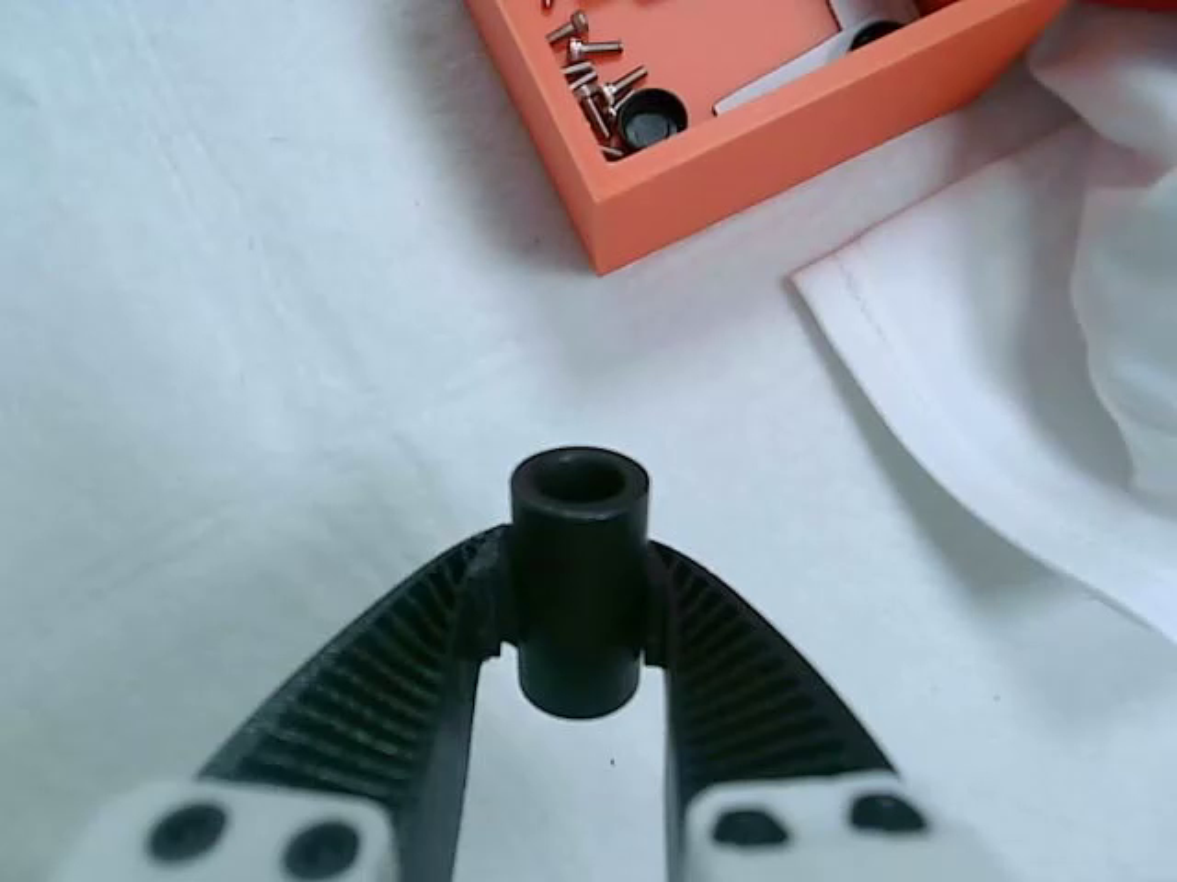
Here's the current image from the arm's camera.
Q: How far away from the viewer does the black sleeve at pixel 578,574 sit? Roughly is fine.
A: about 5 inches
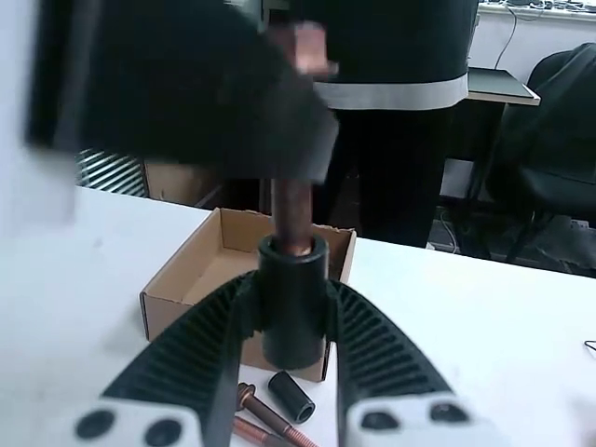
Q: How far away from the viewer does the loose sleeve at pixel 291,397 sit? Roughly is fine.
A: about 12 inches
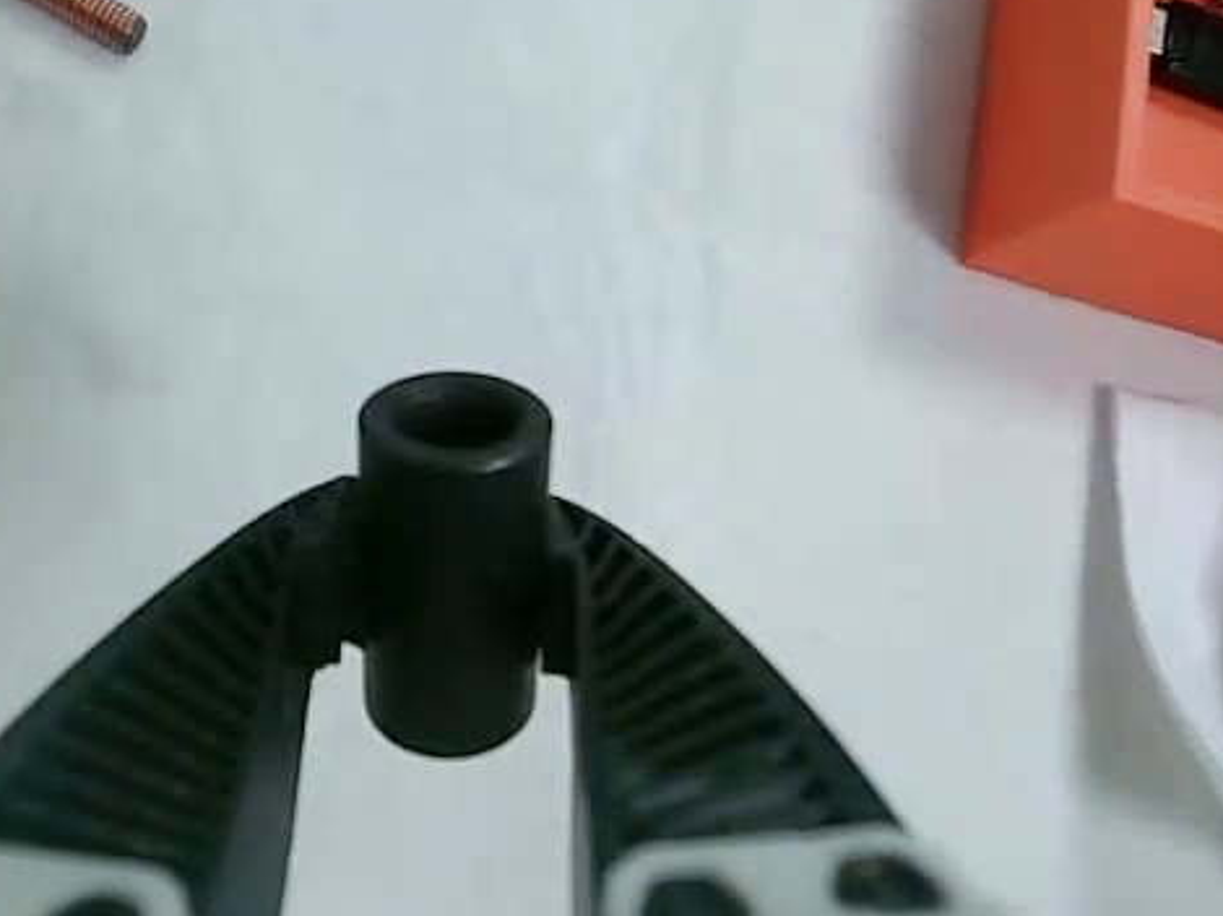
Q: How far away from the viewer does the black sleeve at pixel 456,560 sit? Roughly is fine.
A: about 5 inches
